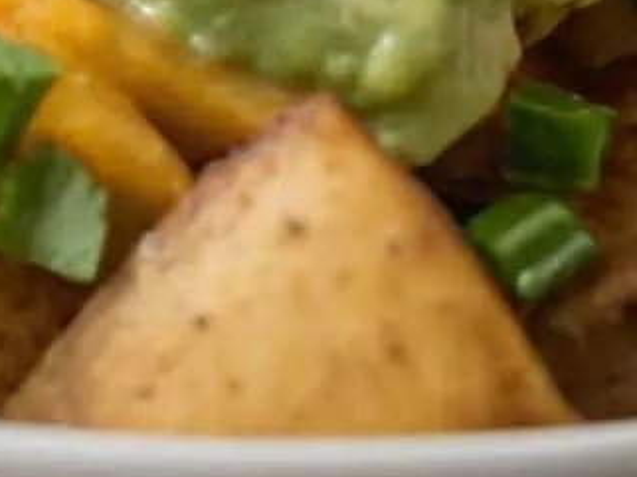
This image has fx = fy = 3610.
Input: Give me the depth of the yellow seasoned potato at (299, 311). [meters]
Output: I'd say 0.267 m.
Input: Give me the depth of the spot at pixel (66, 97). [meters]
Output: I'd say 0.287 m.
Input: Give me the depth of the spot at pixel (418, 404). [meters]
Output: I'd say 0.265 m.
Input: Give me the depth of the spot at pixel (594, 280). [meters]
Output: I'd say 0.291 m.
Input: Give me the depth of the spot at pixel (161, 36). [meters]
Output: I'd say 0.295 m.
